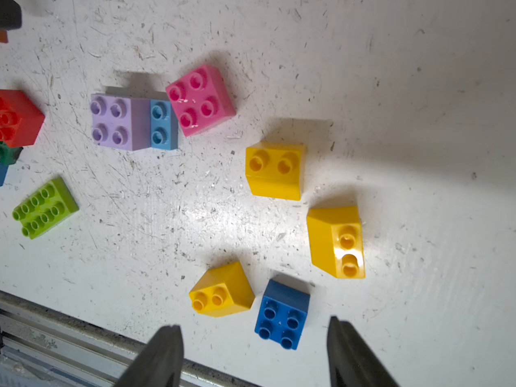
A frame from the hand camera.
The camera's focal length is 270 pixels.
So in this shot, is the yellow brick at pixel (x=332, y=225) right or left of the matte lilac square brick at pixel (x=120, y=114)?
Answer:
Right.
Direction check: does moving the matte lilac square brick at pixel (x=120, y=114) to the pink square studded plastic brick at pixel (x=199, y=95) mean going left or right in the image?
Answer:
Right.
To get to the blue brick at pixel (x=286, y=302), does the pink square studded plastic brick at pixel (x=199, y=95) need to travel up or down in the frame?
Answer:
Down.
